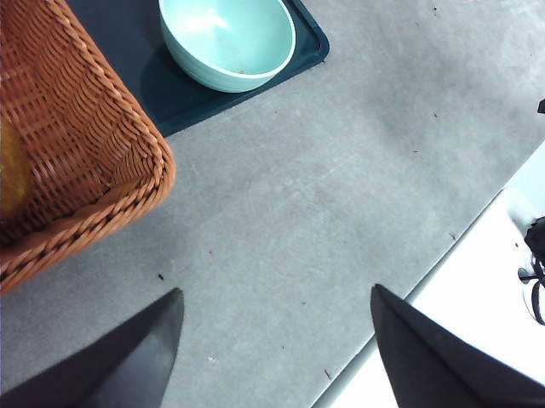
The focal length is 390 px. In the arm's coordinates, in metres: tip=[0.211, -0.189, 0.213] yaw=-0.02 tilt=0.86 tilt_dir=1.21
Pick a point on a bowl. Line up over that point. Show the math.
Bowl: at (232, 44)
Spot straight below the gripper: (186, 349)
Error right in the image ≈ 0.013 m
Error up in the image ≈ 0.288 m
Image right, in the arm's axes = (cos(yaw), sin(yaw)) = (cos(-0.02), sin(-0.02)) = (1.000, -0.020)
Image up, in the arm's axes = (-sin(yaw), cos(yaw)) = (0.020, 1.000)
Move = error right · image right + error up · image up = 0.013 · (1.000, -0.020) + 0.288 · (0.020, 1.000) = (0.019, 0.288) m
Target = tip + move = (0.211, -0.189) + (0.019, 0.288) = (0.230, 0.099) m
Distance to move = √(0.019² + 0.288²) = 0.289 m
Lined up before moving (within 0.02 m)? 0.289 ≥ 0.02, so no
